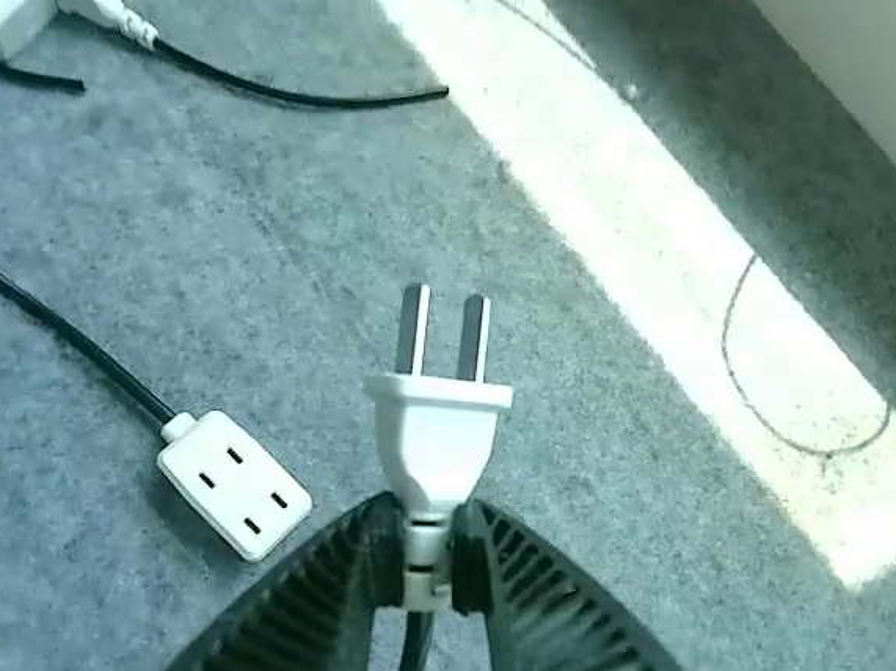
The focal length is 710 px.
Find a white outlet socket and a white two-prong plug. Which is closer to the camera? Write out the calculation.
White outlet socket: pixel (234, 485), depth ≈ 23.9 cm
White two-prong plug: pixel (438, 416), depth ≈ 12.7 cm
Compare the depths: 12.7 < 23.9
Closer: white two-prong plug
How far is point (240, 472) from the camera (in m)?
0.240
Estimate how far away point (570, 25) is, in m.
0.352
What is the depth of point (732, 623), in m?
0.289
